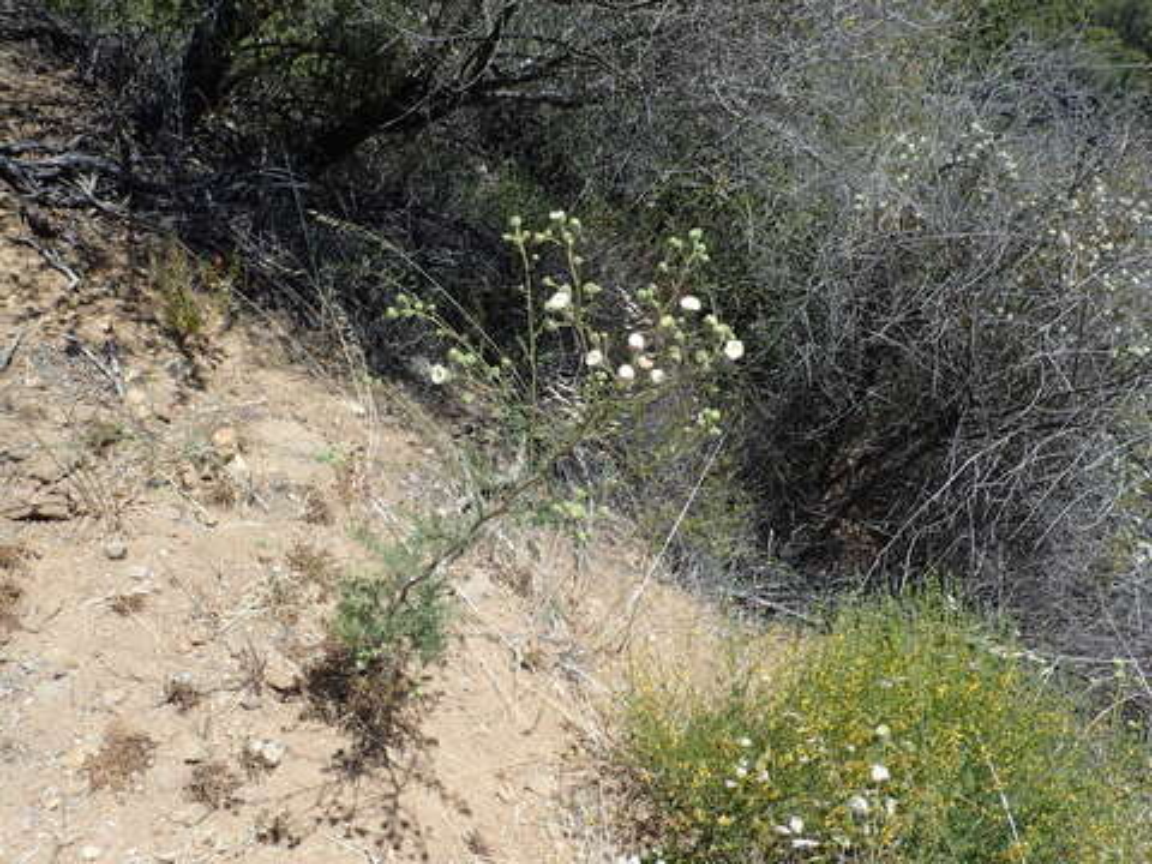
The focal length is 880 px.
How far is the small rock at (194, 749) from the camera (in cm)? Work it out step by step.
Edge pixels: (173, 747), (211, 747)
True span ~ 9.4 cm
Span in pixels = 211 - 173 = 38 px
Depth = focal length * true span / span in pixels = 880 * 9.4 / 38 = 217.7 cm
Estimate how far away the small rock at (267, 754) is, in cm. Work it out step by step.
Edge pixels: (246, 751), (285, 751)
True span ~ 9.7 cm
Span in pixels = 285 - 246 = 39 px
Depth = focal length * true span / span in pixels = 880 * 9.7 / 39 = 218.9 cm
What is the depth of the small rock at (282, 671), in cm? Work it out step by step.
Edge pixels: (276, 652), (276, 690)
True span ~ 10.6 cm
Span in pixels = 690 - 652 = 38 px
Depth = focal length * true span / span in pixels = 880 * 10.6 / 38 = 245.5 cm
